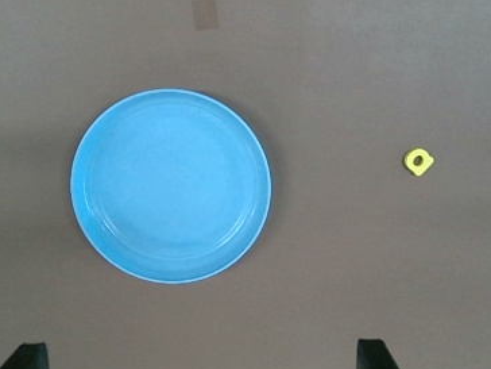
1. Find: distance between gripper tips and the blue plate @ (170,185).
377mm
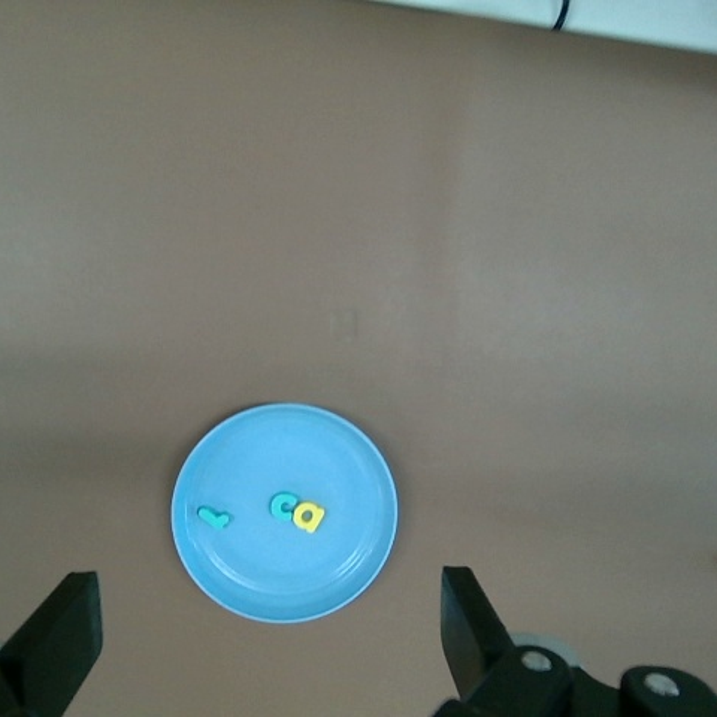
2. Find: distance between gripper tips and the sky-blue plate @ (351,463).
363mm
